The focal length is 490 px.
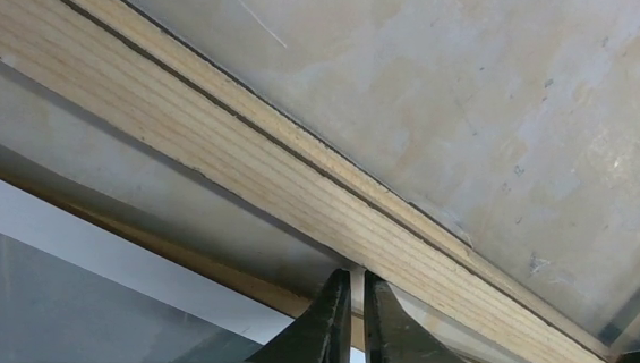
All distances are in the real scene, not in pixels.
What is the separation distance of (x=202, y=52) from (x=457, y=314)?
0.117m

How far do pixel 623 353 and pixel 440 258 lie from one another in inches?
4.93

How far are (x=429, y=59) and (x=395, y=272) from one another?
0.211 ft

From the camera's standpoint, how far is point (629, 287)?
0.643ft

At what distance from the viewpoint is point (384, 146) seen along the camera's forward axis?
140 mm

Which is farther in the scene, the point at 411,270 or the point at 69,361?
the point at 411,270

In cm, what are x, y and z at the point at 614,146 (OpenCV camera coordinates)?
(10.4, -1.2, 16.5)

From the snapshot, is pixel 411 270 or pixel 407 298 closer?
pixel 407 298

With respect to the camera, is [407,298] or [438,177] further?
[438,177]

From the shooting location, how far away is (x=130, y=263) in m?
0.125

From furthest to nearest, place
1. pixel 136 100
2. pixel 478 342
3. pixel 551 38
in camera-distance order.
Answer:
pixel 478 342
pixel 551 38
pixel 136 100

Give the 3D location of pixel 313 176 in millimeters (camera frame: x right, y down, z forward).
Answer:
(-2, -1, 133)

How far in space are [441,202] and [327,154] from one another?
1.69 inches

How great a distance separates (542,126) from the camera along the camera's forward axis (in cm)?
15.3

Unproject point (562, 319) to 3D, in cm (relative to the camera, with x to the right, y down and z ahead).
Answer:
(10.0, 5.7, 19.1)

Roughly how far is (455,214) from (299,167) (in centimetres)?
5.8

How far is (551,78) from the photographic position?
5.81 inches

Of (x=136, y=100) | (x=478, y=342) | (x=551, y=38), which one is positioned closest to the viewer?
(x=136, y=100)

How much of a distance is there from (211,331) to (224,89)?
0.068 m

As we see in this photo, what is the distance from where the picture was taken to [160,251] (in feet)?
0.414

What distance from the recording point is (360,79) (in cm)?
13.1

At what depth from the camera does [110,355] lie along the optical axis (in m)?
0.135

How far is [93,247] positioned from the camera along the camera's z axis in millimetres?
121
